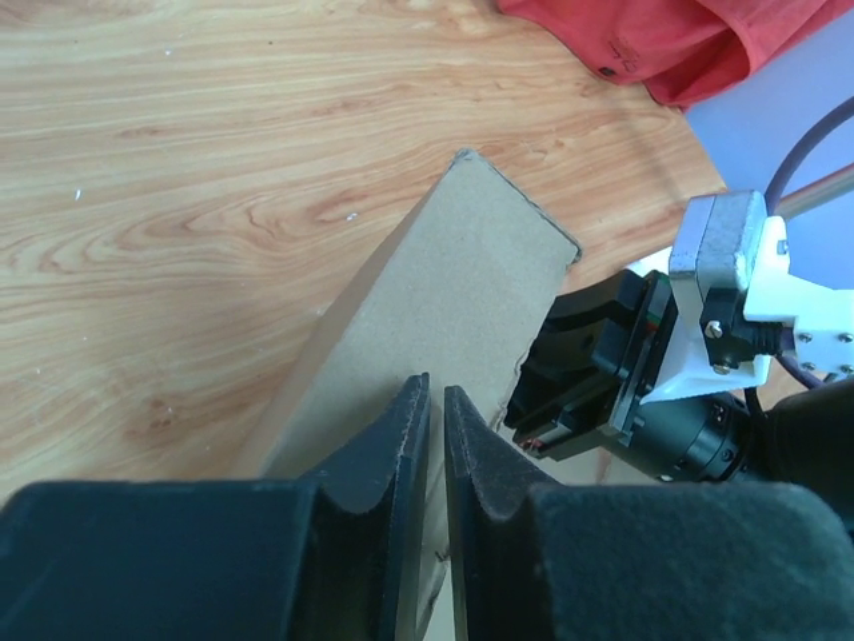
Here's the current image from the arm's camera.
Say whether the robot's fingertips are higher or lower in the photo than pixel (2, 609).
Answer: higher
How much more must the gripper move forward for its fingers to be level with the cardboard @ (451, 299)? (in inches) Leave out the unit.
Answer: 1.3
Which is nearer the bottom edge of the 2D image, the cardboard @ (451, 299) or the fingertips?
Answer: the fingertips
